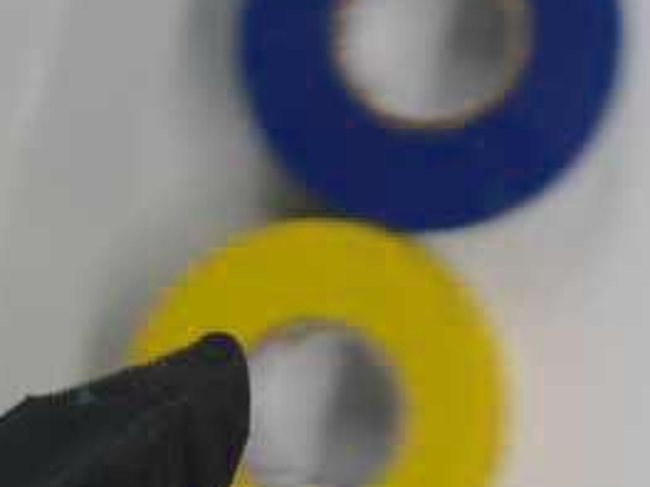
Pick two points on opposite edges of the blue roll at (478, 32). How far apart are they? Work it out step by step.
Physical size ≈ 7.3 cm
Opposite edges: (240, 32), (619, 32)
Apparent size = 619 - 240 = 379 px
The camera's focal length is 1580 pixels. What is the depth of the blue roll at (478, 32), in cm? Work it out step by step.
Depth = focal length * physical size / apparent size = 1580 * 7.3 / 379 = 30.4 cm
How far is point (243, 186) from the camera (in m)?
0.327
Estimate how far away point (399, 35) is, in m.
0.318
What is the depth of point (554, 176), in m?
0.304
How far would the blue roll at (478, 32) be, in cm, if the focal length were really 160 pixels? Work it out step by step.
Depth = focal length * physical size / apparent size = 160 * 7.3 / 379 = 3.1 cm
